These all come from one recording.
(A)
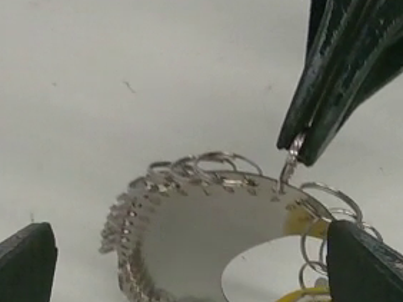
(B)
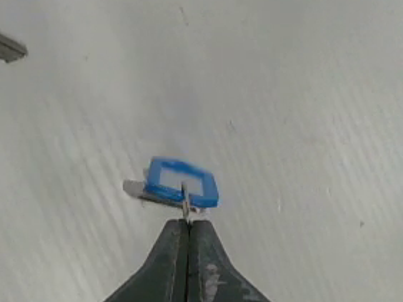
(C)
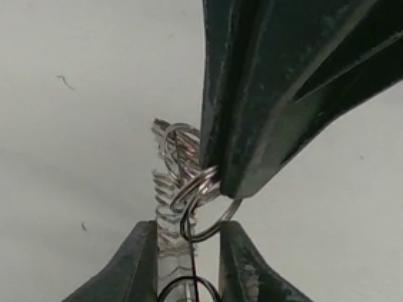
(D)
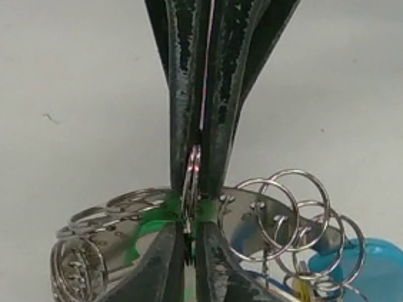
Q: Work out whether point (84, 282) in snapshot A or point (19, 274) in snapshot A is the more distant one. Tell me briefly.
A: Point (84, 282) in snapshot A is further.
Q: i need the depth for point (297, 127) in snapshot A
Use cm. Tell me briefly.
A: The camera is 16.2 cm from point (297, 127) in snapshot A.
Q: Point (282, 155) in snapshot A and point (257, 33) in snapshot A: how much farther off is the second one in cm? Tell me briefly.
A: Point (257, 33) in snapshot A sits 9.3 cm further back.
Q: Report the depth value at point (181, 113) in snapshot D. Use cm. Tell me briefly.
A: Around 12.9 cm.
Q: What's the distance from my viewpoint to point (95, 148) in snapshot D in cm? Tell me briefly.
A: Roughly 39.7 cm from the viewpoint.
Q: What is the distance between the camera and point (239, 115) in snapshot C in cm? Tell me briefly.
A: 10.9 cm or so.
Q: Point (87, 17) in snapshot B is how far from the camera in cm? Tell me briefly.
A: 20.0 cm from the camera.
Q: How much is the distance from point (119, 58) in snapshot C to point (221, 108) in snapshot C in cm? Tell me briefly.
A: roughly 29.0 cm
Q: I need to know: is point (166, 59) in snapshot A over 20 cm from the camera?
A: yes
